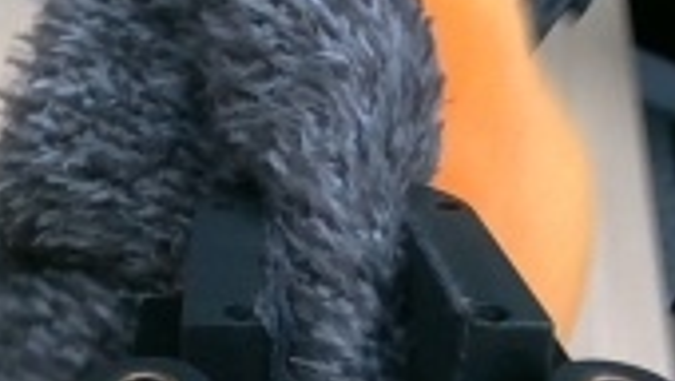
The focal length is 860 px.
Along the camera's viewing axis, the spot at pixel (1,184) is 88 mm out.
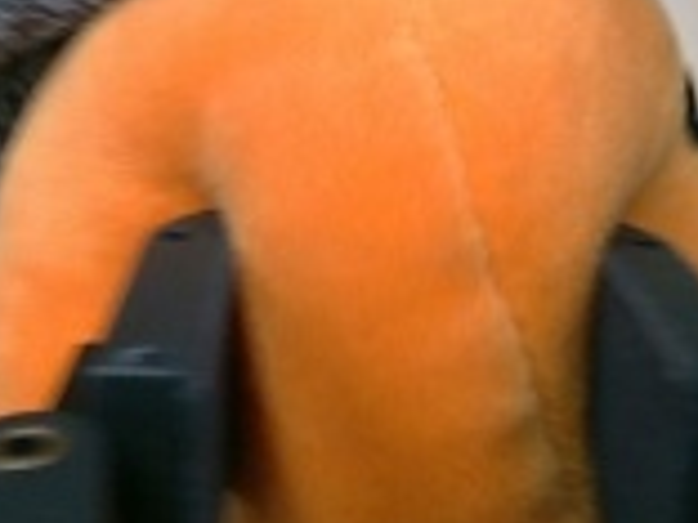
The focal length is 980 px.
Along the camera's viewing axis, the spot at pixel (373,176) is 102 mm out.
